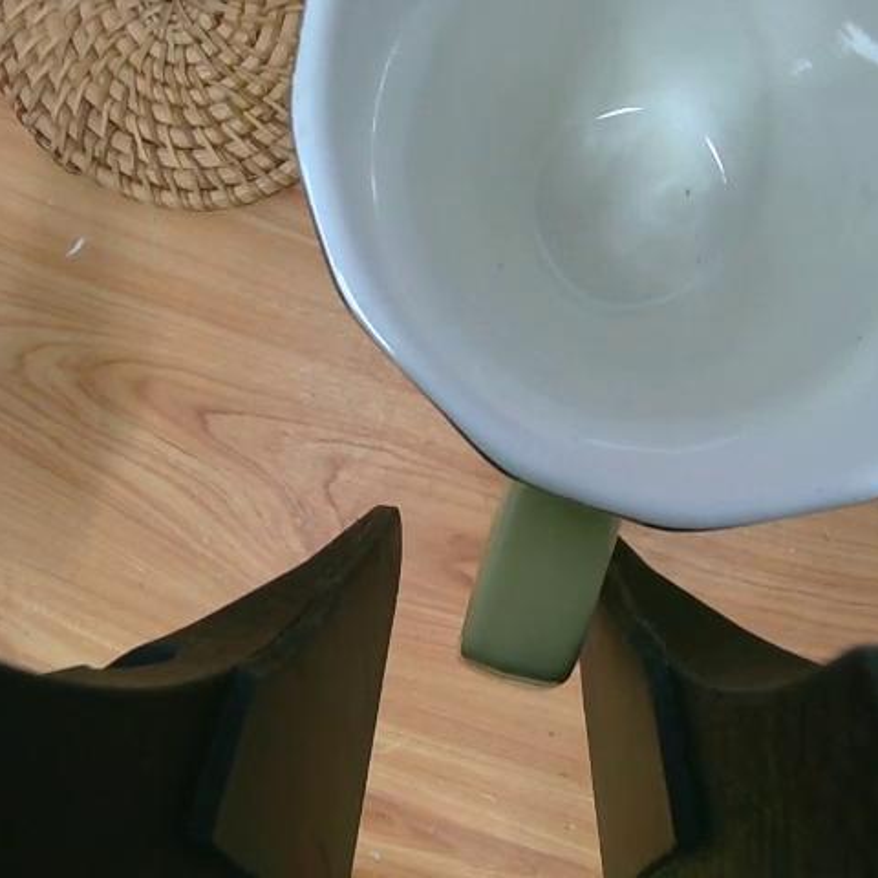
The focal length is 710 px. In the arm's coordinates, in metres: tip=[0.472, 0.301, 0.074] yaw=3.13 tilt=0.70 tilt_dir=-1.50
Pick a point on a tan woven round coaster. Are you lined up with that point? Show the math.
Tan woven round coaster: pixel (156, 99)
Where the gripper would land if lowered straight down: (483, 527)
Error right in the image ≈ -0.089 m
Error up in the image ≈ 0.097 m
Image right, in the arm's axes = (cos(yaw), sin(yaw)) = (cos(3.13), sin(3.13)) = (-1.000, 0.012)
Image up, in the arm's axes = (-sin(yaw), cos(yaw)) = (-0.012, -1.000)
Move = error right × image right + error up × image up = -0.089 × (-1.000, 0.012) + 0.097 × (-0.012, -1.000) = (0.088, -0.098) m
New position = tip + move = (0.472, 0.301) + (0.088, -0.098) = (0.560, 0.203) m
Distance to move = √(0.088² + (-0.098)²) = 0.132 m
Lined up (within 0.02 m)? 0.132 ≥ 0.02, so no
